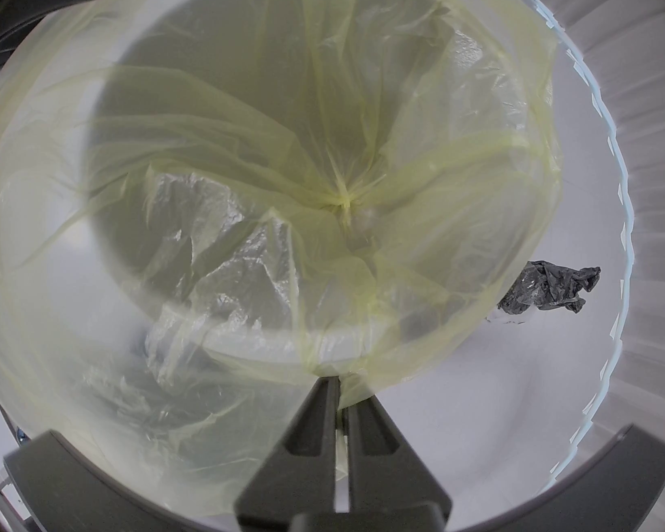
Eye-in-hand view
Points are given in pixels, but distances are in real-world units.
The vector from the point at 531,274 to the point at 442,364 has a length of 207 mm.
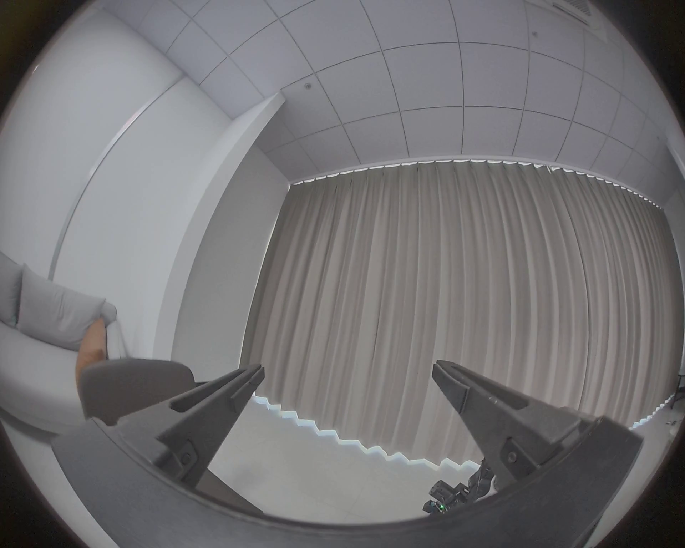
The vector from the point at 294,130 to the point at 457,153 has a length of 1825 mm.
